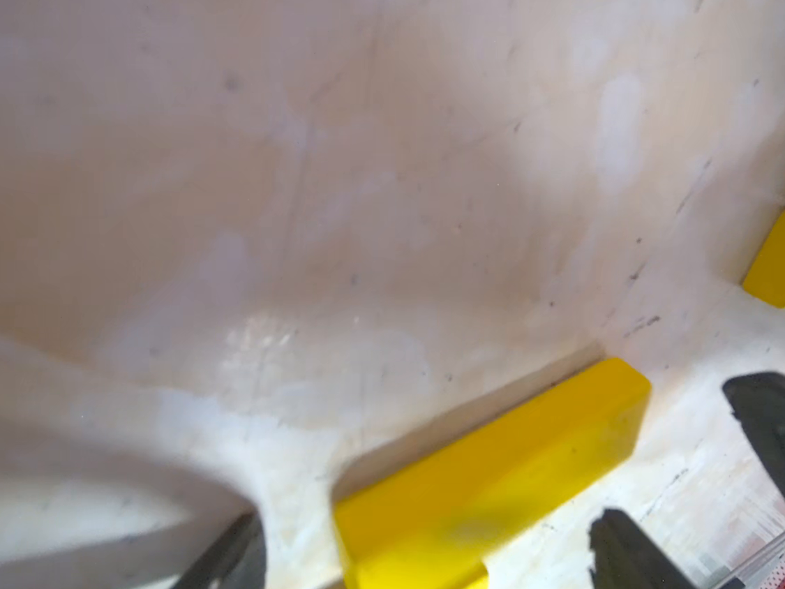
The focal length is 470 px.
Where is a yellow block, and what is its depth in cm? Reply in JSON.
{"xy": [419, 525], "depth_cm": 9.3}
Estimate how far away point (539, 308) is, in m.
0.099
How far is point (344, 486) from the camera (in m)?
0.095
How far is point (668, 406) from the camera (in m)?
0.162
